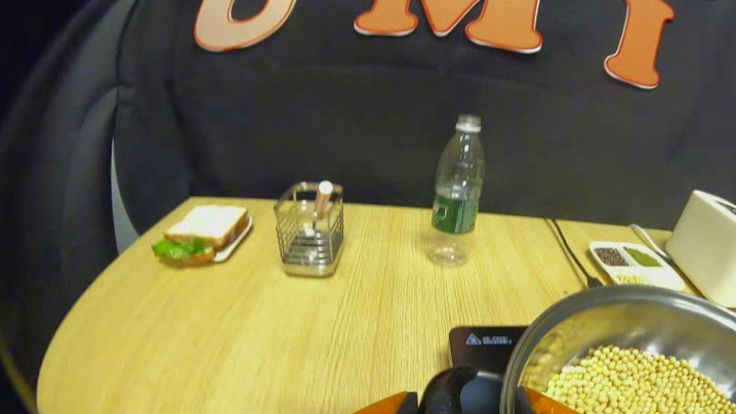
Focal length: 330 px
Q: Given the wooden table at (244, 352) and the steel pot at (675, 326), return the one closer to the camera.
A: The steel pot.
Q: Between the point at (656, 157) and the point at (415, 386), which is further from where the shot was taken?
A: The point at (656, 157).
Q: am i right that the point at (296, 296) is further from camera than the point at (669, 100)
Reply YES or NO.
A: NO.
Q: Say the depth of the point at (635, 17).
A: 39.0 cm.
